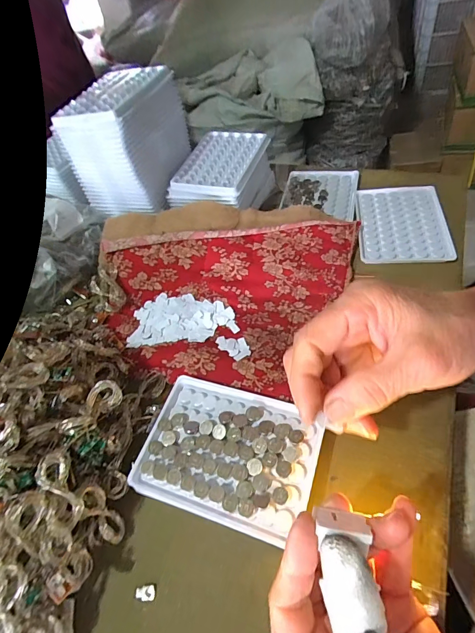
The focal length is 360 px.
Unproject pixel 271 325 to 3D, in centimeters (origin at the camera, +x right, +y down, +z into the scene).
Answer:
(3.4, 0.9, 35.4)

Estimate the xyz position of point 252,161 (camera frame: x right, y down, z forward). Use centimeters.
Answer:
(1.8, -18.9, 43.7)

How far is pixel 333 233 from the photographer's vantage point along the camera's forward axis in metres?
0.398

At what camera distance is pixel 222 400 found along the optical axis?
29.8 cm

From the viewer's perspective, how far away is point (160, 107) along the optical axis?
0.415m

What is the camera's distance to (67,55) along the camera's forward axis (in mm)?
878

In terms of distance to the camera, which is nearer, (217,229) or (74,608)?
(74,608)

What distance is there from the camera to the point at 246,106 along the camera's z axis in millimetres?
1360

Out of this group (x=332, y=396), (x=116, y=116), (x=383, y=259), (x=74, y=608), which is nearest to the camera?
(x=332, y=396)

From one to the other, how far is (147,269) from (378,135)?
157.0cm

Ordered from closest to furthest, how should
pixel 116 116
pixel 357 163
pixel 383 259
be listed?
pixel 116 116 → pixel 383 259 → pixel 357 163

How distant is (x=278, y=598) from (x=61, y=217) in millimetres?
419

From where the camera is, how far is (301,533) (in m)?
0.173

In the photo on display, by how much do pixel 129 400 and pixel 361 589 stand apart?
0.769 ft

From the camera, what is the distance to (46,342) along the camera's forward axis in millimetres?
290

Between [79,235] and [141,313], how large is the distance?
5.55 inches

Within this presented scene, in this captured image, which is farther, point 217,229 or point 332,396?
point 217,229

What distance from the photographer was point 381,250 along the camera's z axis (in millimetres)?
400

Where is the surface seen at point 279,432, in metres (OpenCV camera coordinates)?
(0.032, 0.087, 0.269)

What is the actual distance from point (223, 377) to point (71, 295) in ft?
0.746

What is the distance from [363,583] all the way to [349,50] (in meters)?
1.602

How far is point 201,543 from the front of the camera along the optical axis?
25.3cm

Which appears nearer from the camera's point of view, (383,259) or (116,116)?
(116,116)
